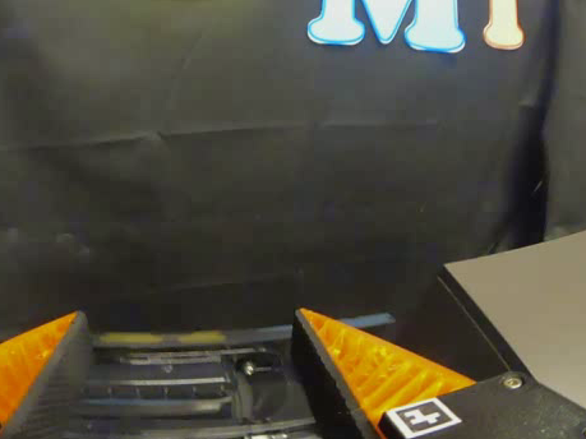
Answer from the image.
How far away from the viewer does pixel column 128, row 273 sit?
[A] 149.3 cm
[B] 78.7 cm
B

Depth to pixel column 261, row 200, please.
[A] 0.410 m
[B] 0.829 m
B

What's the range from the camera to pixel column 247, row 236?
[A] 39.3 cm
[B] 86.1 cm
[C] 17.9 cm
B

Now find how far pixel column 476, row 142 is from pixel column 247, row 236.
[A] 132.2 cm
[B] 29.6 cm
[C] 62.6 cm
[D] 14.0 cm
C

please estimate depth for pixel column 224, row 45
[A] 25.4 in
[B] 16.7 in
A

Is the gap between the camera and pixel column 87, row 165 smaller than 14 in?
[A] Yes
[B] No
B

